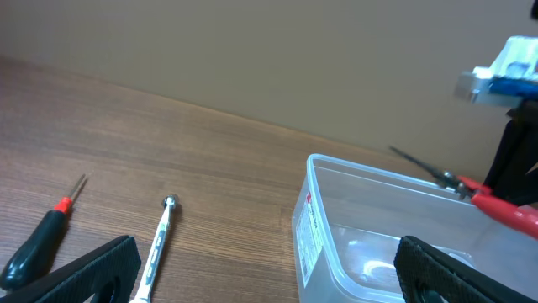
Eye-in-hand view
compared to the container near 365,205, is the screwdriver near 29,264 closer to or farther from the camera?
closer
Straight-line check: does the wrench near 171,200 lie more than 200 mm from the fingertips? (Y/N)
Y
Which way along the image's horizontal axis does the container near 365,205 need to go to meet the wrench near 171,200? Reply with left or right.
left
If the screwdriver near 29,264 stays put, which way does the container near 365,205 go to reach it, right or left?
left
Looking at the picture, is the wrench near 171,200 down or up from the screwdriver near 29,264? Just say which.
up
